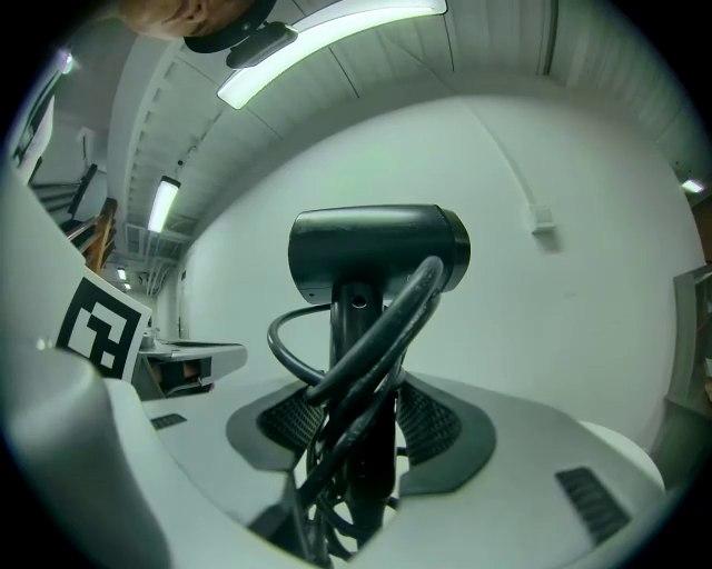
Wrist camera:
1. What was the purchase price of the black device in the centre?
The photo cannot show its price.
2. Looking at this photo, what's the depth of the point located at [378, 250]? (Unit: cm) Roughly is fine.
10 cm
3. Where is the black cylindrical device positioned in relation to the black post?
The black cylindrical device is mounted on top of the black post.
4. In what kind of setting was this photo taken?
An indoor room with white walls
